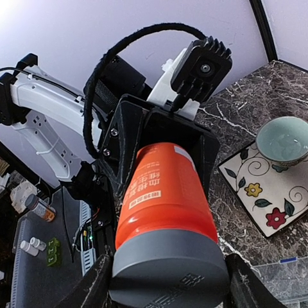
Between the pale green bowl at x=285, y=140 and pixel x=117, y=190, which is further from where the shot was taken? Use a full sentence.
Looking at pixel x=117, y=190 and the pale green bowl at x=285, y=140, the one further back is the pale green bowl at x=285, y=140.
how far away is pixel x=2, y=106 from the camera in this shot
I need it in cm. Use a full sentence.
In this image, the depth of pixel x=2, y=106 is roughly 32.9 cm.
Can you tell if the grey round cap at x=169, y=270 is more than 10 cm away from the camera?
no
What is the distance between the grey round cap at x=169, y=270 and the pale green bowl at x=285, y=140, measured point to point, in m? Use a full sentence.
The estimated distance from the pale green bowl at x=285, y=140 to the grey round cap at x=169, y=270 is 0.419 m.
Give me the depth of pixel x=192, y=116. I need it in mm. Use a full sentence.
The range from the camera to pixel x=192, y=116 is 220 mm.
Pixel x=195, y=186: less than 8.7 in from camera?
yes
